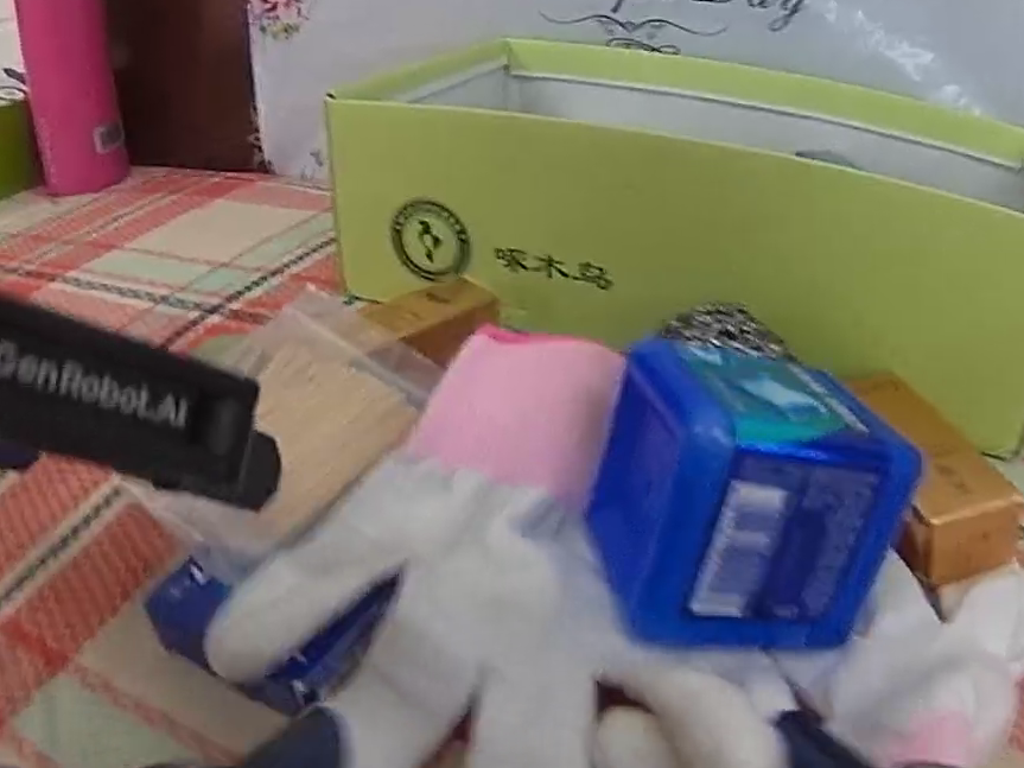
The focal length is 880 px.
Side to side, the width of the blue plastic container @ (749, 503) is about seven centimetres.
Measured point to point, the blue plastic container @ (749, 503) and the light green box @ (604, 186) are sixteen centimetres apart.
